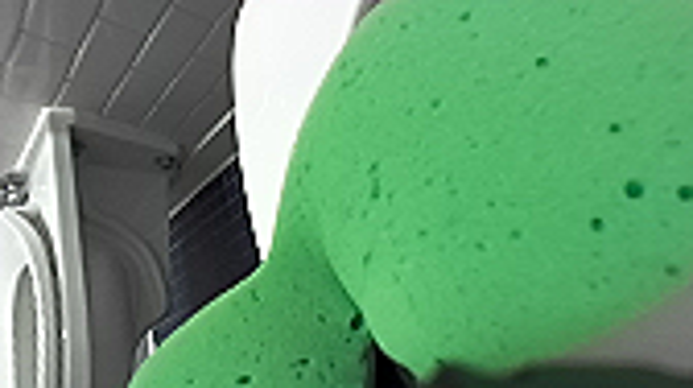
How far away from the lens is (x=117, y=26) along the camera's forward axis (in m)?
0.58

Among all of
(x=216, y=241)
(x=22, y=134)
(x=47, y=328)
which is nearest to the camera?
(x=47, y=328)

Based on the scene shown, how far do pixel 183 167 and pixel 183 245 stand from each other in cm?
29.1

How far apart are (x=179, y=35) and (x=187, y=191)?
1.946 ft

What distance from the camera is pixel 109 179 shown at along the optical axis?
82.6 centimetres

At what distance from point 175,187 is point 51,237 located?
0.49 m

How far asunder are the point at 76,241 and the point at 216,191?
1.580ft

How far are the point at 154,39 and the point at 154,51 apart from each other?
0.03 meters

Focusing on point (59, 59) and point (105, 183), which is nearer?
point (59, 59)

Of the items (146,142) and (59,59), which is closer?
(59,59)

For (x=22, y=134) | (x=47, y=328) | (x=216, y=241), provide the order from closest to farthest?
1. (x=47, y=328)
2. (x=22, y=134)
3. (x=216, y=241)

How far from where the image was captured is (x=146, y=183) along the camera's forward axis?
2.975 feet

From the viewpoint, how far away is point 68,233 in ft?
1.98

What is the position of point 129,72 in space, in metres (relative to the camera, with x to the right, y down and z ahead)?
(-0.384, -0.232, 0.666)

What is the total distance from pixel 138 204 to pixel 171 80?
32.5 centimetres

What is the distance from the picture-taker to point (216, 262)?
103.8cm

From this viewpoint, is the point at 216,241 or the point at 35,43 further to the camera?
the point at 216,241

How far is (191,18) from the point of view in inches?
23.94

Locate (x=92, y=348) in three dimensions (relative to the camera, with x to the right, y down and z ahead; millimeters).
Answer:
(-395, 245, 579)

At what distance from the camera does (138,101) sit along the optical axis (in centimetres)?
73.5

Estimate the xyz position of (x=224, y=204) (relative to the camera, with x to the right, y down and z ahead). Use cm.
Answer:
(-32.2, 2.0, 103.8)

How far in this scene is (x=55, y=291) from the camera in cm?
56.6

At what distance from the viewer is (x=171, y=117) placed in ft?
2.67
